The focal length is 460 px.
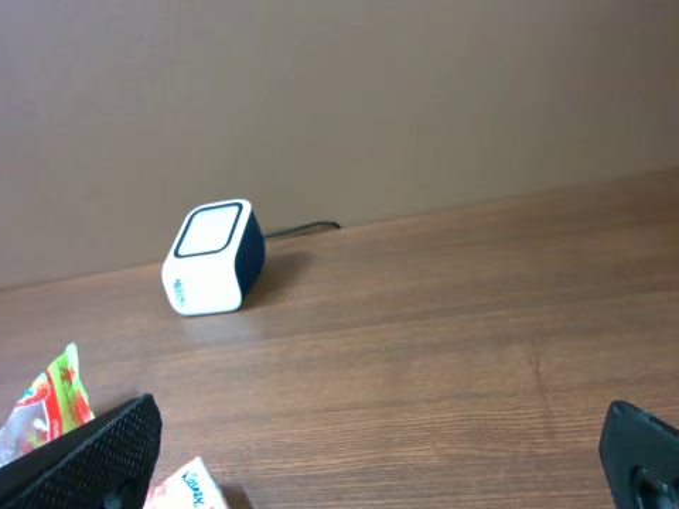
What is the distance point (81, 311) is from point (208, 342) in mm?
252

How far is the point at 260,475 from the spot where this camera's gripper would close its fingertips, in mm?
251

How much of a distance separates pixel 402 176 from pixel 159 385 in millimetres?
366

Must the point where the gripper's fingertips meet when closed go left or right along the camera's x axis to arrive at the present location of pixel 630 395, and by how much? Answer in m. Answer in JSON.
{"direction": "right", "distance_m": 0.179}

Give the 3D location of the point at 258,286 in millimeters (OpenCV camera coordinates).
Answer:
(-94, 37, 553)

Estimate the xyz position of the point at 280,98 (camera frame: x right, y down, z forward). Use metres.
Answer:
(-0.070, -0.190, 0.564)

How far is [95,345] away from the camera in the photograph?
532 millimetres

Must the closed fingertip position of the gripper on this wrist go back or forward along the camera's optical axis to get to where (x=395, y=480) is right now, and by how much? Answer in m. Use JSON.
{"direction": "forward", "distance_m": 0.182}

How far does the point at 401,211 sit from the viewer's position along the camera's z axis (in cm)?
61.4

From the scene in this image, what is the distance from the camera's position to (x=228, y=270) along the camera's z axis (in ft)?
1.622

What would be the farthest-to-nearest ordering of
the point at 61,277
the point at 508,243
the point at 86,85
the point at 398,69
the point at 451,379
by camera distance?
the point at 61,277, the point at 86,85, the point at 398,69, the point at 508,243, the point at 451,379

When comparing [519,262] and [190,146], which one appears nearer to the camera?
[519,262]

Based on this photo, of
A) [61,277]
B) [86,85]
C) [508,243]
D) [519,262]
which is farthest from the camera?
[61,277]

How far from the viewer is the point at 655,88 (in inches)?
19.42

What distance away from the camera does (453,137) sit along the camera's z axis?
556 millimetres

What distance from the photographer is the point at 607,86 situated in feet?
1.644

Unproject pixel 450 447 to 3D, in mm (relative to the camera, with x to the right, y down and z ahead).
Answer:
(71, 122, 285)

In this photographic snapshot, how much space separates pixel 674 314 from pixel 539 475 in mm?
179

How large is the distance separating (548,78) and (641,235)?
0.209 m

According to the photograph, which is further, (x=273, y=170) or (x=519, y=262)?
(x=273, y=170)

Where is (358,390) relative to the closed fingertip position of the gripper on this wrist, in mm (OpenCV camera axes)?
(7, 70, 259)

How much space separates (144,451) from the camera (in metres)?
0.093

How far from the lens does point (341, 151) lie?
1.922 ft

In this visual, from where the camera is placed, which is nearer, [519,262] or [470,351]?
[470,351]

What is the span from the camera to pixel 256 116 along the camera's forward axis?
0.579 m

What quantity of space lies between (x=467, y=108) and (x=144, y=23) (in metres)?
0.386

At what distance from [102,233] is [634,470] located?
2.420ft
